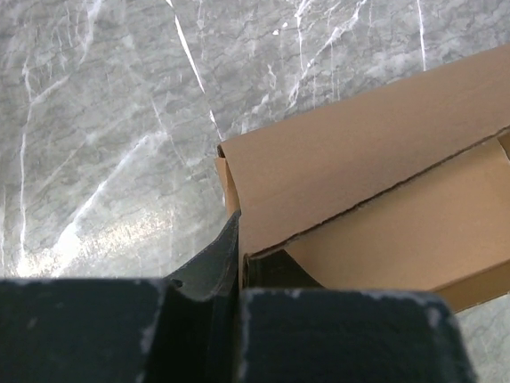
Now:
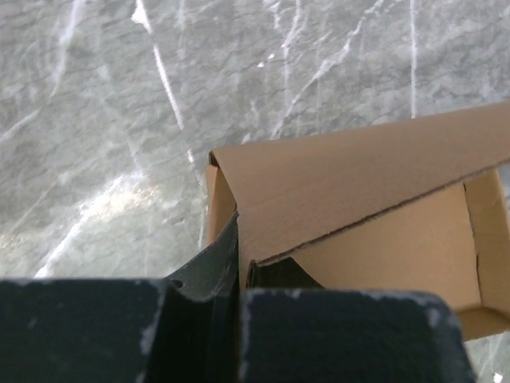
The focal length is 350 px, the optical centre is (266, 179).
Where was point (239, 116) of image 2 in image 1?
[257, 79]
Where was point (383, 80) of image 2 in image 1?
[393, 45]
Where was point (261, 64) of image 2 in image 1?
[276, 32]
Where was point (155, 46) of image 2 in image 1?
[176, 18]
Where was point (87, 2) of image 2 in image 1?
out of view
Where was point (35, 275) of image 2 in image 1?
[63, 231]
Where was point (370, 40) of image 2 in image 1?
[378, 9]
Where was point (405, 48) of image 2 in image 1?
[412, 15]
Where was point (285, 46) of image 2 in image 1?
[297, 16]
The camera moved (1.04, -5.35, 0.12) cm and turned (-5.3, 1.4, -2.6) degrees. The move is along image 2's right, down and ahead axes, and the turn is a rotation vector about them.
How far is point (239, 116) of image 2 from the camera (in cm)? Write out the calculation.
Same point in image 1: (257, 79)
Lens distortion: small
With the camera's turn undone = (257, 79) rotated by (5.3, -1.4, 2.6) degrees = (253, 42)
Disparity in y = 42 − 116 = -74 px
Pixels from centre = 42 − 179 = -137 px
Depth = (focal length × move down − pixels from centre × move ahead) ÷ disparity = (350 × (-5.35) − (-137) × 0.12) ÷ (-74) = (-1872.5 − (-16.44)) ÷ (-74) = -1856.06 ÷ (-74) = 25.1 cm
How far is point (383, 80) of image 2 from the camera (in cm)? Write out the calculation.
Same point in image 1: (393, 45)
Lens distortion: small
With the camera's turn undone = (393, 45) rotated by (5.3, -1.4, 2.6) degrees = (395, 14)
Disparity in y = 14 − 80 = -66 px
Pixels from centre = 14 − 179 = -165 px
Depth = (focal length × move down − pixels from centre × move ahead) ÷ disparity = (350 × (-5.35) − (-165) × 0.12) ÷ (-66) = (-1872.5 − (-19.8)) ÷ (-66) = -1852.7 ÷ (-66) = 28.1 cm
